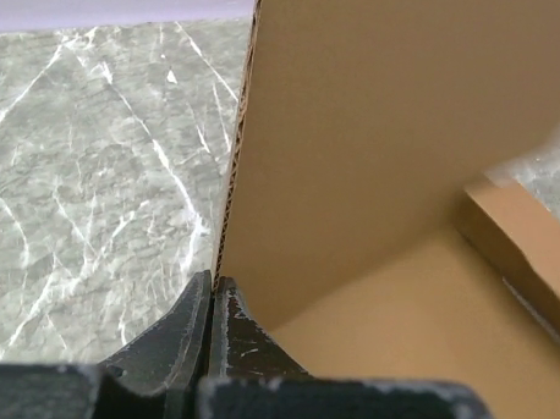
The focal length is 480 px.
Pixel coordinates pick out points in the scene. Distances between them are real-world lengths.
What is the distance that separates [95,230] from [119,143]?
0.089 meters

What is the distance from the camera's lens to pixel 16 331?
278 mm

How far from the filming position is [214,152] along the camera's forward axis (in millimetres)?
411

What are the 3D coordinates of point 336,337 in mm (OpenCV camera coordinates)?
(38, 86, 321)

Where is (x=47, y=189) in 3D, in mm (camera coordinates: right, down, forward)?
(-175, -15, 345)

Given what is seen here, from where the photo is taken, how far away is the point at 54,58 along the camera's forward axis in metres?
0.434

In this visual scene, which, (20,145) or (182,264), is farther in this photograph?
(20,145)

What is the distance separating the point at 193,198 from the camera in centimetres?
37.5

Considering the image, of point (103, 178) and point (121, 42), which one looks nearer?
point (103, 178)

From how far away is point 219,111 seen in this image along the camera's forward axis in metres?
0.443

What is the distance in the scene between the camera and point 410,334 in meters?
0.333

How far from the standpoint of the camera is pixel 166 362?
79 millimetres

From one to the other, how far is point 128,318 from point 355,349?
0.150 meters

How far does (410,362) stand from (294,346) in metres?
0.079

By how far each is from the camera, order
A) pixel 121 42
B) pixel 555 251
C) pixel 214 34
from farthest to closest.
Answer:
pixel 214 34 > pixel 121 42 > pixel 555 251

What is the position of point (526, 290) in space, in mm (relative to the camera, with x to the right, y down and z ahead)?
(170, 56, 345)

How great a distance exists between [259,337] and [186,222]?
27.3 centimetres

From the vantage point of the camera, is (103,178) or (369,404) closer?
(369,404)

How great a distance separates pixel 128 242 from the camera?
1.102ft

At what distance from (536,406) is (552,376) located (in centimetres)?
2.5

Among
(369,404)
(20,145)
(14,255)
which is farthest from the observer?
(20,145)

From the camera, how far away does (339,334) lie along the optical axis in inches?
12.71

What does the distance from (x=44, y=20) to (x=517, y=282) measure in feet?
1.574
